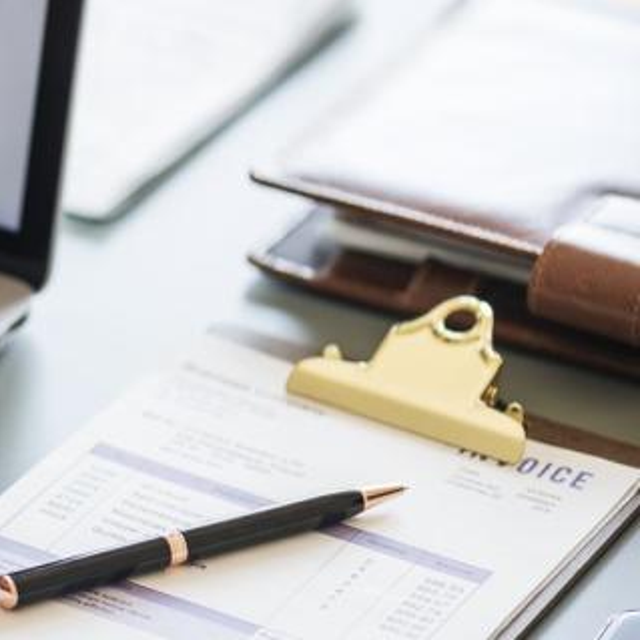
**How long is the pen at (185, 544) please? Answer in a sentence.**
Based on the photo, the length of the pen at (185, 544) is estimated at 11.2 centimetres.

**Sanity check: how long is the gold metal clip really? Answer in a sentence.**
Measured along its longest side, the gold metal clip is about 6.7 centimetres.

**Camera-to-gold metal clip range? Answer in a sentence.**
The estimated depth of the gold metal clip from the camera is 101.6 centimetres.

